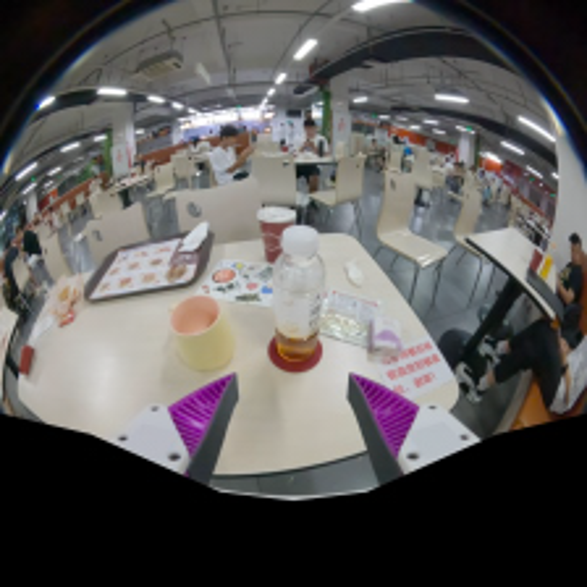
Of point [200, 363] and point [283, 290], point [283, 290] is higher.
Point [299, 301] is 13.3 cm above the tabletop.
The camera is 31.9 cm above the tabletop.
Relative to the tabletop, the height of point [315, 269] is 16.8 cm.
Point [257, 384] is 0.0 cm above the tabletop.
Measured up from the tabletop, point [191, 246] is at 1.6 cm.
